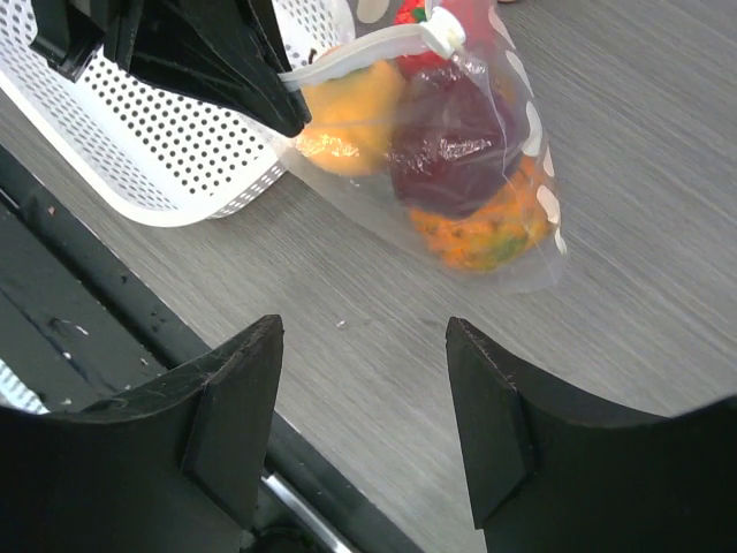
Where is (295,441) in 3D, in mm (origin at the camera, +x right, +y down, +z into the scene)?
(-67, 149, 405)

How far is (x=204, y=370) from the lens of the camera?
0.098 m

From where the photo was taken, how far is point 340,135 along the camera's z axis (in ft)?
0.818

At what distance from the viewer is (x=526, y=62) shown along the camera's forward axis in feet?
1.323

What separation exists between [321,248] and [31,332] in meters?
0.291

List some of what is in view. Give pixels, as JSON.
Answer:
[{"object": "zip-top bag", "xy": [539, 173]}]

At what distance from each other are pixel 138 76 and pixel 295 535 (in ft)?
1.159

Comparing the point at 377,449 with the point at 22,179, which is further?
the point at 22,179

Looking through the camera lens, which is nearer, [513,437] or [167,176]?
[513,437]

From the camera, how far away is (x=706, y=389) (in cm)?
35.9

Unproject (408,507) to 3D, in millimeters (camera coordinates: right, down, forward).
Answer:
(32, 194, 376)

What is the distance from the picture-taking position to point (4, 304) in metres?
0.430

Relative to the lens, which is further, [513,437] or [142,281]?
[142,281]

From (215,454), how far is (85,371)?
408 mm

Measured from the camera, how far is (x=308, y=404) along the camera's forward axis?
39.4cm

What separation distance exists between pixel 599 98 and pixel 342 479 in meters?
0.402

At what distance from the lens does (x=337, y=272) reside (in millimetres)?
402

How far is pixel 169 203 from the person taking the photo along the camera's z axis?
1.332 feet
